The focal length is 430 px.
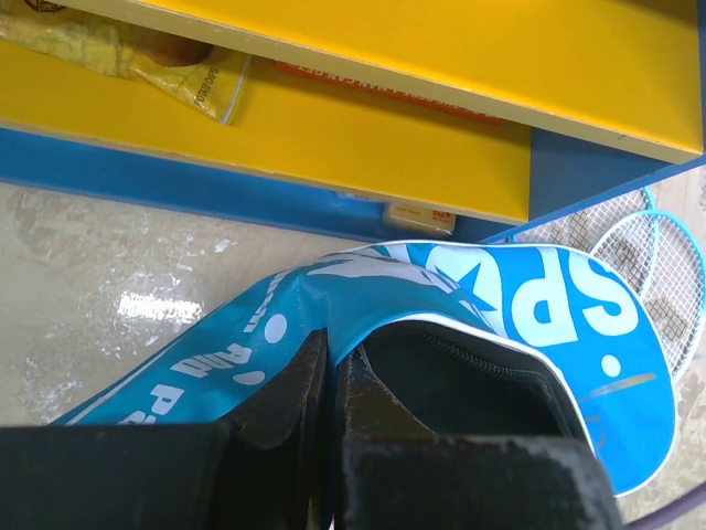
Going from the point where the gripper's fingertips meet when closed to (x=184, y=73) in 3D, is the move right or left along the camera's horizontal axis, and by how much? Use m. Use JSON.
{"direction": "left", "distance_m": 0.101}

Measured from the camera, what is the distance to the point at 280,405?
8.3 centimetres

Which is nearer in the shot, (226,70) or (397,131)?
(226,70)

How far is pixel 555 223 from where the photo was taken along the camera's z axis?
0.507m

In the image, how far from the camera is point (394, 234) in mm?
445

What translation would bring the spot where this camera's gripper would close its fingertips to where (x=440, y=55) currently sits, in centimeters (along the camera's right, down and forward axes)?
(4.1, -11.0, 2.4)

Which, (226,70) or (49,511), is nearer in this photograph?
(49,511)

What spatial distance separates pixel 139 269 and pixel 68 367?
9.7 centimetres

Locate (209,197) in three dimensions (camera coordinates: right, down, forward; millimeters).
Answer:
(-140, -66, 399)

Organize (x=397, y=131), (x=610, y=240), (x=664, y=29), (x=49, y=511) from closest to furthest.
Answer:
(x=49, y=511)
(x=664, y=29)
(x=397, y=131)
(x=610, y=240)

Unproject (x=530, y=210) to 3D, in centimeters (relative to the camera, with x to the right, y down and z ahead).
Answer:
(13.2, -4.5, 33.2)

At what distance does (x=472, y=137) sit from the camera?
1.084 feet

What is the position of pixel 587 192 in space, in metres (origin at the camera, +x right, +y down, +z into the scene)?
(0.148, -0.049, 0.278)

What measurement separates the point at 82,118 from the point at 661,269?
626mm

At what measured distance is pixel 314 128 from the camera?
0.298 metres

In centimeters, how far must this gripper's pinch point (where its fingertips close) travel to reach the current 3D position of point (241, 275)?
27.6

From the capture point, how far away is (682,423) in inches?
20.23

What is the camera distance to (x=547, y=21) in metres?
0.193

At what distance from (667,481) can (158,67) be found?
2.141 feet

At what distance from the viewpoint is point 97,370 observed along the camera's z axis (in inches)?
14.20

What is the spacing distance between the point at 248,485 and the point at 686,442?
25.42 inches

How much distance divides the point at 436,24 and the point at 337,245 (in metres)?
0.275

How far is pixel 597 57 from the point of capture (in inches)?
7.77

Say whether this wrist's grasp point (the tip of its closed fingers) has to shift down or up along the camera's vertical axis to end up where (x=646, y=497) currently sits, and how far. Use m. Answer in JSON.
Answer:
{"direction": "down", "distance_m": 0.237}

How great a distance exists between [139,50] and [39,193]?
19.7cm

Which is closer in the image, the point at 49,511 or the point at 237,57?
the point at 49,511

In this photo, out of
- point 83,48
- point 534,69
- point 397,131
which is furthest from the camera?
point 397,131
